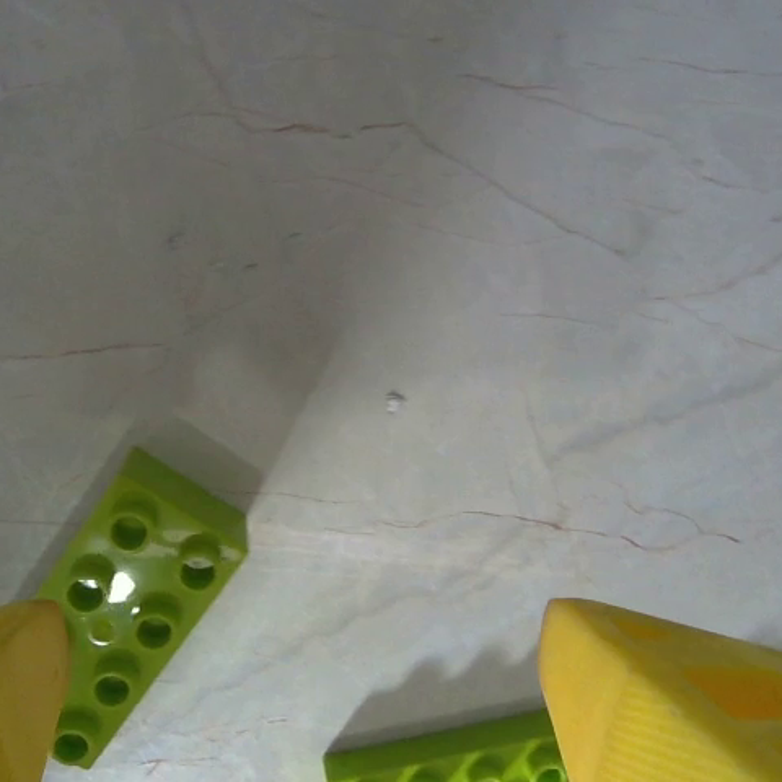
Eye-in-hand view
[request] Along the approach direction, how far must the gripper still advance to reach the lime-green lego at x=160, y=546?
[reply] Roughly 0.035 m.
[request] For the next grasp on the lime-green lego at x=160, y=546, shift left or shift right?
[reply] Left.
